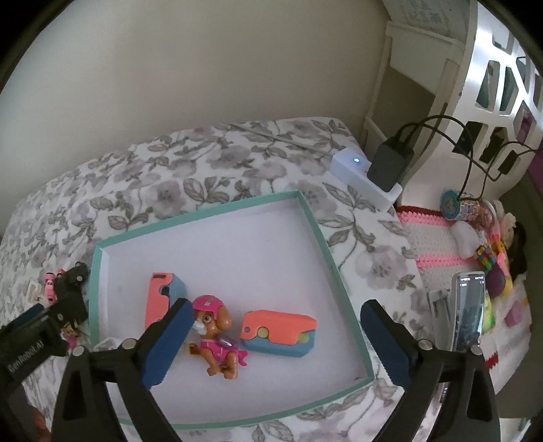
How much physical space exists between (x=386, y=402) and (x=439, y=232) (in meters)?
0.28

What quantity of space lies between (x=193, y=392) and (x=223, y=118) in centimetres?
50.5

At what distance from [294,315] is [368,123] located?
48.3 cm

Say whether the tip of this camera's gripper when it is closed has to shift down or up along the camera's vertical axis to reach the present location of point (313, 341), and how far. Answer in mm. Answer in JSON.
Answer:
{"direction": "down", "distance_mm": 58}

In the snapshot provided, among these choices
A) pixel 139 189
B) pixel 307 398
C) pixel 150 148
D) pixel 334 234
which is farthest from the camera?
pixel 150 148

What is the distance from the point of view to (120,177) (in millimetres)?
317

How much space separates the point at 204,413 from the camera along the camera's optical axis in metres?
0.15

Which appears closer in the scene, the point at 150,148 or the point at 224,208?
the point at 224,208

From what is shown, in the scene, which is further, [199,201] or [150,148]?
[150,148]

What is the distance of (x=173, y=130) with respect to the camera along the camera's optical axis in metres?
0.41

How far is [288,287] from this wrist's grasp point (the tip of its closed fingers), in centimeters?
9.5

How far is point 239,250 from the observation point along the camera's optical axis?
0.24 m

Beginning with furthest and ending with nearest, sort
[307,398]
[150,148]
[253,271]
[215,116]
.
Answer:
[215,116] → [150,148] → [253,271] → [307,398]

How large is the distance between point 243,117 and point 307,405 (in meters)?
0.52

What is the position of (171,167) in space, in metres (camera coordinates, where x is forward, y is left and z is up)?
(0.322, 0.184, 0.128)

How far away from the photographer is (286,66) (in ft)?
1.08

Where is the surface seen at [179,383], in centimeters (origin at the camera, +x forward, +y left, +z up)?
(16.4, 10.1, -15.1)

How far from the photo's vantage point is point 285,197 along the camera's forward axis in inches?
10.10

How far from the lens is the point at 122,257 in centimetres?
23.2

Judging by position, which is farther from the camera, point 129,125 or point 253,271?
point 129,125

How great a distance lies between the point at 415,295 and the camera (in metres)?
0.22

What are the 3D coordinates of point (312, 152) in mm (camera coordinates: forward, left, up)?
(340, -65, 152)

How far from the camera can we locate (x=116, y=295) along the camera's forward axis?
0.678ft

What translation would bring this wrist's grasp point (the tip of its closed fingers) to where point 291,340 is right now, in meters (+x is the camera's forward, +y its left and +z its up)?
(0.046, -0.013, -0.055)

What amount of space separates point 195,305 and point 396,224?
27.9 centimetres

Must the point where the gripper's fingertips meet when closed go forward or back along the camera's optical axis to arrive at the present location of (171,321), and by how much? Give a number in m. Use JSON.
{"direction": "back", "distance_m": 0.049}

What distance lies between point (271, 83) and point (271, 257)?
0.38 metres
